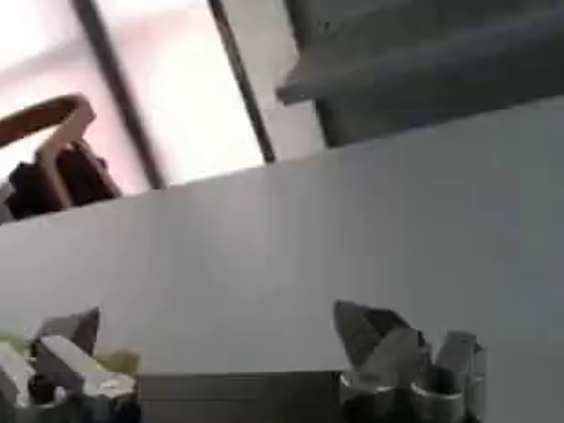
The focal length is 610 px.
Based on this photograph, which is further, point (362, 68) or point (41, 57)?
point (41, 57)

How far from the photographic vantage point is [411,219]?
1.398 feet

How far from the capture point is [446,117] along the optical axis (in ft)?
4.745

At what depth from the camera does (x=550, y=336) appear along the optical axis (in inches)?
11.46

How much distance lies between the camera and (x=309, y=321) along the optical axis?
358 mm

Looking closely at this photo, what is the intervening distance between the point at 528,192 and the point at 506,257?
0.072m

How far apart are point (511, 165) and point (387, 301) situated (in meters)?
0.163

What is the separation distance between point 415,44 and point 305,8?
430 mm

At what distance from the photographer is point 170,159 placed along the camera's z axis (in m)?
1.994

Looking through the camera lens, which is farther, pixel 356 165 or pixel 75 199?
pixel 75 199

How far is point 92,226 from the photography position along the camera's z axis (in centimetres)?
62.3

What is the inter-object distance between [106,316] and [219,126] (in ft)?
4.873

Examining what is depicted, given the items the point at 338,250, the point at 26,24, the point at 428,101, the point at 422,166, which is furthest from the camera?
the point at 26,24

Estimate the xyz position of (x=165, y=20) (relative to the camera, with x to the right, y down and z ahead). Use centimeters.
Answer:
(-35.1, -56.8, 175.8)

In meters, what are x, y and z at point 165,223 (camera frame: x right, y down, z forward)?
(-0.112, 0.011, 0.566)

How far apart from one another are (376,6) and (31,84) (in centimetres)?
125.8

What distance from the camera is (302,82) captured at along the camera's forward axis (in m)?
1.128

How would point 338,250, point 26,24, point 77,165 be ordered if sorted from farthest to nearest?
1. point 26,24
2. point 77,165
3. point 338,250

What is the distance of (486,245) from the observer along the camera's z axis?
0.371 metres

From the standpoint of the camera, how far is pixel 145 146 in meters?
1.978

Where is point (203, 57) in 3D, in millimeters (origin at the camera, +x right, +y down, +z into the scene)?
(-239, -460, 1779)

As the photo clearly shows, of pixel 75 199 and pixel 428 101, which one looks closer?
pixel 428 101

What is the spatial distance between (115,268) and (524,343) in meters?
0.336
